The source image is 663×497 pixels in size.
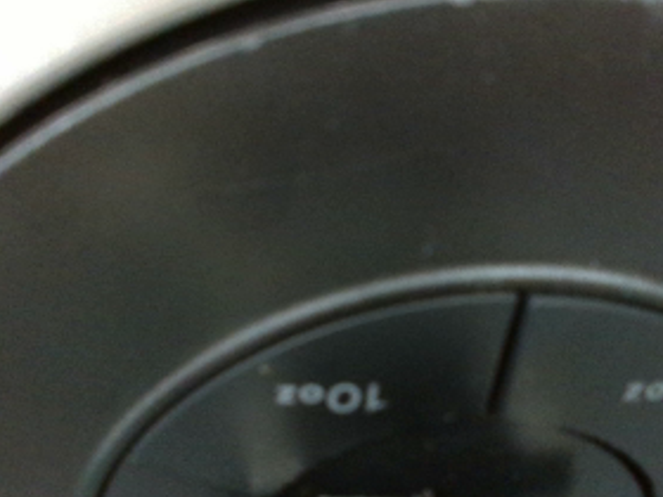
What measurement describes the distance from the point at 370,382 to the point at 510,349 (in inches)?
0.42

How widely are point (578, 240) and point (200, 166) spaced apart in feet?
0.084

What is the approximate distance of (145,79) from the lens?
1.59 inches

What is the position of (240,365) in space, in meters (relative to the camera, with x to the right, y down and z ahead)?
(-0.007, 0.009, 0.053)

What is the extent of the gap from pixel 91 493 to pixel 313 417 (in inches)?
0.79

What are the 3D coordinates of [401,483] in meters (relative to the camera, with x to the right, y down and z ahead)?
(0.006, 0.021, 0.063)

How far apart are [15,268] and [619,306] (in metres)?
0.041

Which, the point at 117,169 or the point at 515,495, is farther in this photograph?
the point at 515,495

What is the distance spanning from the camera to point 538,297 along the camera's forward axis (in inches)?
2.02

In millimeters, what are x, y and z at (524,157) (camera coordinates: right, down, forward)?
(12, -6, 45)

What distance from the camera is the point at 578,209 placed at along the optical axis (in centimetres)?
4.8

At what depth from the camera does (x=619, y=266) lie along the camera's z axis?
2.00 inches

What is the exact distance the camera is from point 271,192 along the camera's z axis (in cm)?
4.5

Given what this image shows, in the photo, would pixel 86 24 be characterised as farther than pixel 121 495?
No

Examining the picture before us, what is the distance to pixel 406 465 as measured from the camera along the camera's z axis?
2.43 inches

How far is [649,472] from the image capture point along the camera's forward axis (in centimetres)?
6.4

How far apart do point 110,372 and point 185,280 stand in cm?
1.0

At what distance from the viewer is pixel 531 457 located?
62mm

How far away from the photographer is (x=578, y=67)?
0.042 meters
